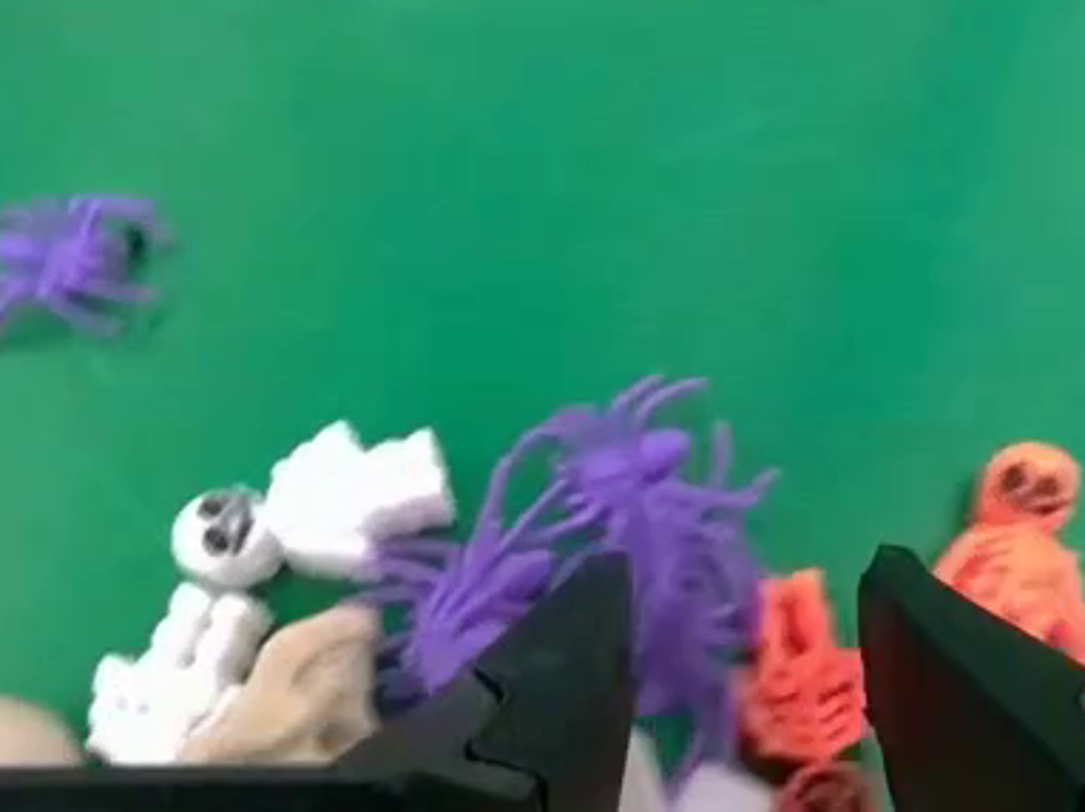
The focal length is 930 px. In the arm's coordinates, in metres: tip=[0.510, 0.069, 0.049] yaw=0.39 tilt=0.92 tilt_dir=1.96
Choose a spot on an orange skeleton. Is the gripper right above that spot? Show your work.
Orange skeleton: pixel (799, 665)
Where the gripper would land: (736, 634)
Error right in the picture ≈ 0.008 m
Error up in the picture ≈ -0.003 m
Picture right, in the arm's axes = (cos(yaw), sin(yaw)) = (cos(0.39), sin(0.39)) = (0.925, 0.380)
Picture up, in the arm's axes = (-sin(yaw), cos(yaw)) = (-0.380, 0.925)
Move = error right × picture right + error up × picture up = 0.008 × (0.925, 0.380) + (-0.003) × (-0.380, 0.925) = (0.009, 0.000) m
Goal = tip + move = (0.510, 0.069) + (0.009, 0.000) = (0.519, 0.069) m
Distance to move = √(0.009² + 0.000²) = 0.009 m
Lined up (within 0.02 m)? 0.009 < 0.02, so yes
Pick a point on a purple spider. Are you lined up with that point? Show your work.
Purple spider: pixel (646, 455)
Where the gripper would land: (736, 634)
Error right in the picture ≈ -0.012 m
Error up in the picture ≈ 0.026 m
Picture right, in the arm's axes = (cos(yaw), sin(yaw)) = (cos(0.39), sin(0.39)) = (0.925, 0.380)
Picture up, in the arm's axes = (-sin(yaw), cos(yaw)) = (-0.380, 0.925)
Move = error right × picture right + error up × picture up = -0.012 × (0.925, 0.380) + 0.026 × (-0.380, 0.925) = (-0.021, 0.019) m
Goal = tip + move = (0.510, 0.069) + (-0.021, 0.019) = (0.489, 0.088) m
Distance to move = √((-0.021)² + 0.019²) = 0.028 m
Lined up (within 0.02 m)? 0.028 ≥ 0.02, so no
